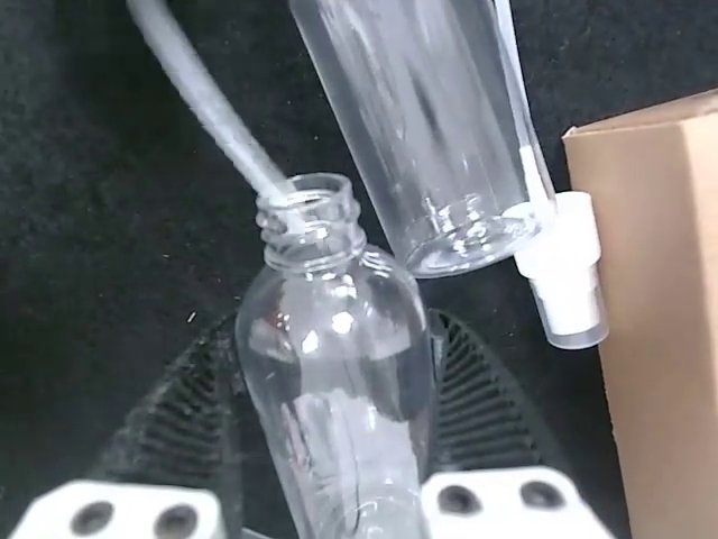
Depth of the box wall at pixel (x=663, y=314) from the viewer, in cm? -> 11.6
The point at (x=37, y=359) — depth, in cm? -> 14.8
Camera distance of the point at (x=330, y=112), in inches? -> 5.5
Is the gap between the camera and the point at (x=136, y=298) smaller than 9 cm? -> no
